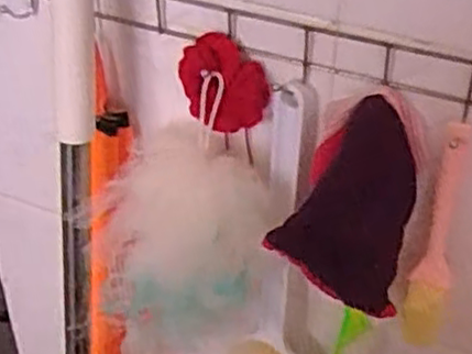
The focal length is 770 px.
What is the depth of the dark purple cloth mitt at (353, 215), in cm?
58.6
